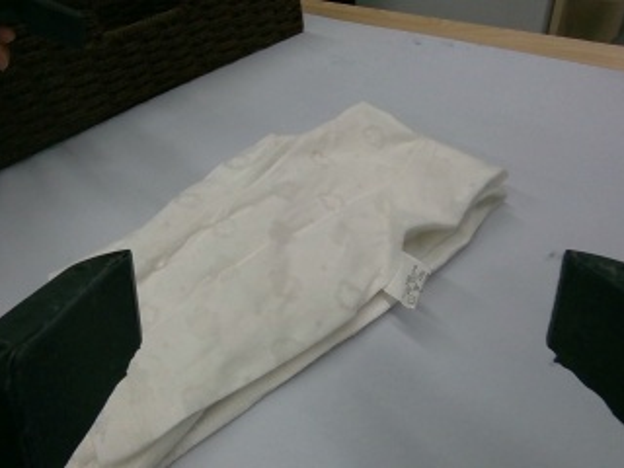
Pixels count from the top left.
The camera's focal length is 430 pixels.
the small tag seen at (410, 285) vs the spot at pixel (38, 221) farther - The spot at pixel (38, 221).
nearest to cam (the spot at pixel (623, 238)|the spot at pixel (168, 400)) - The spot at pixel (168, 400).
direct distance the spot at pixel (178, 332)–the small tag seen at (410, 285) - 10.6 cm.
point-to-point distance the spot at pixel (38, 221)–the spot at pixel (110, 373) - 28.4 cm.
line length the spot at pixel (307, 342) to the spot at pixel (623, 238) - 16.8 cm.
